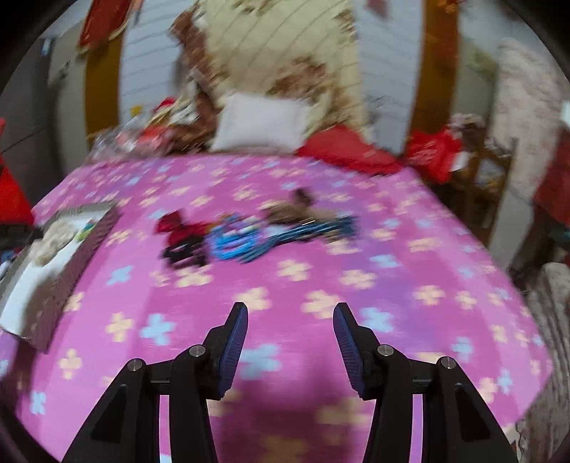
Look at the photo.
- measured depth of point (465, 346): 20 cm
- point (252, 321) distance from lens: 23 cm
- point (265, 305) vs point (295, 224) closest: point (265, 305)
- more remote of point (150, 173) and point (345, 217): point (150, 173)
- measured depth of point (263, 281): 27 cm
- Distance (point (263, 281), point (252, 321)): 6 cm
